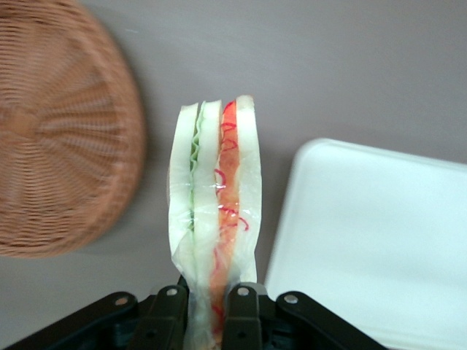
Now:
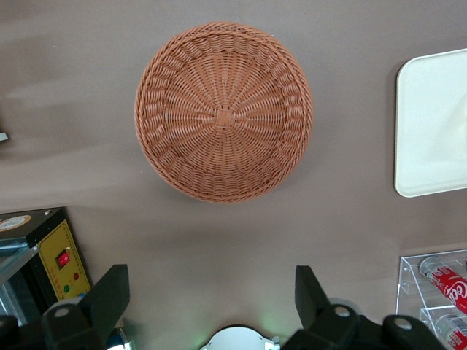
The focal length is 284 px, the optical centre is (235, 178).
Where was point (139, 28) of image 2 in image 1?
out of view
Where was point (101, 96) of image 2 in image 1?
out of view
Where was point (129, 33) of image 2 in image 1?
out of view
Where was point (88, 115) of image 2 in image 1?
out of view
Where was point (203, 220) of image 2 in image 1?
out of view
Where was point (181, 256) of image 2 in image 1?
out of view
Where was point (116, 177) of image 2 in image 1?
out of view
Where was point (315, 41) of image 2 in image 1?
[192, 63]
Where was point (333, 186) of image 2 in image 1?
[174, 275]
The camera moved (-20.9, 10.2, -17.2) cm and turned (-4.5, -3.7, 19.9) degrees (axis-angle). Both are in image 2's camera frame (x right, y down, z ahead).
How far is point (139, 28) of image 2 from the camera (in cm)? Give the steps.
Match in image 1: out of view, so can't triangulate
Depth by eye ≈ 46.4 cm
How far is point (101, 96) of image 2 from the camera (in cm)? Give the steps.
Match in image 1: out of view, so can't triangulate
Depth by eye ≈ 49.9 cm
